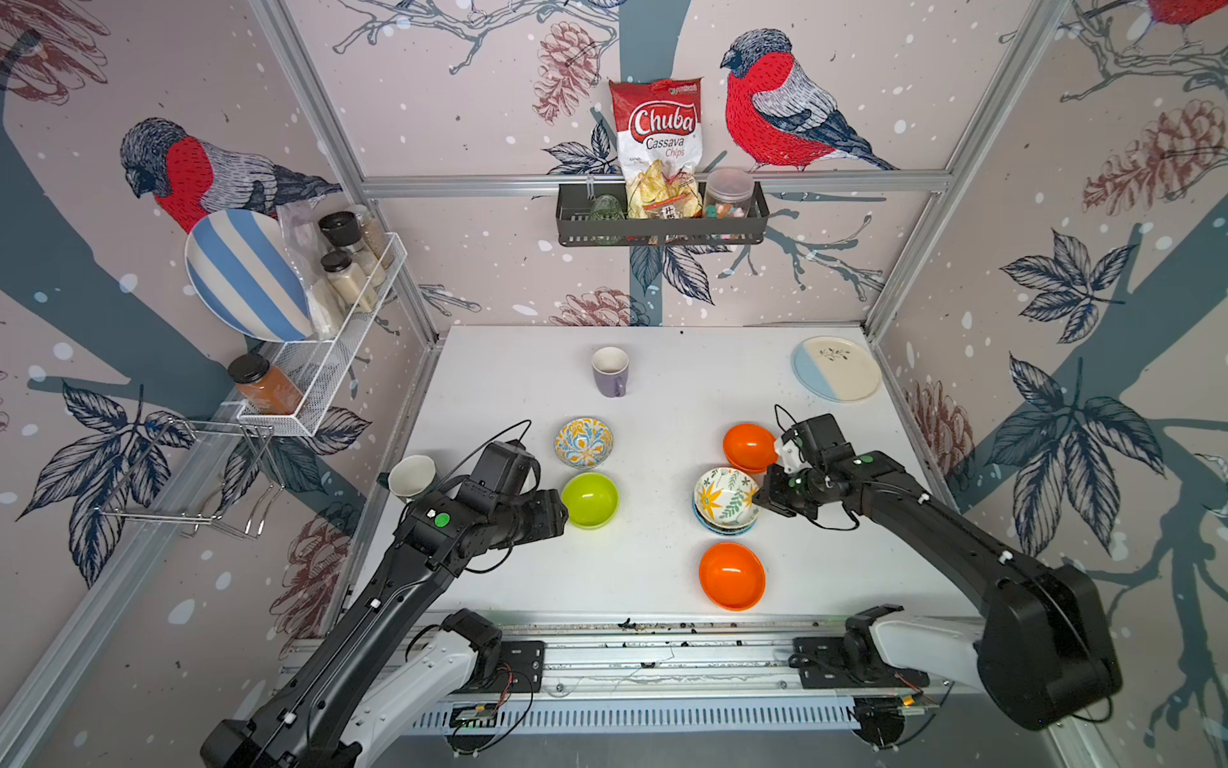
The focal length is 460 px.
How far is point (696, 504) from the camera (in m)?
0.838
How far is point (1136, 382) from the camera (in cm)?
62.8
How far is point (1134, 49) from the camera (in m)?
0.619
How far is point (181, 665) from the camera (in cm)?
58.9
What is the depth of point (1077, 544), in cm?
70.7
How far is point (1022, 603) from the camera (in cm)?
41.0
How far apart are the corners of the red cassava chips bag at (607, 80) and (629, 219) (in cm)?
22.7
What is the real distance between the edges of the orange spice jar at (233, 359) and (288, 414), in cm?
9.6
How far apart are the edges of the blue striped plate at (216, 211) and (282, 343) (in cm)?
20.2
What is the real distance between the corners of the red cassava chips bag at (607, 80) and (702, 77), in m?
0.185
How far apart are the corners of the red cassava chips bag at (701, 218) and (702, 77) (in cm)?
24.3
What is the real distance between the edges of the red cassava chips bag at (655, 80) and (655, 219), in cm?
23.1
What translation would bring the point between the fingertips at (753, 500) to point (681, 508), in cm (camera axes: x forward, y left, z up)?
7.5, 12.3, -3.8
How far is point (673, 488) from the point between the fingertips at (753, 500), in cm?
17.1
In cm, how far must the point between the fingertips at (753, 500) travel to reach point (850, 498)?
25.4
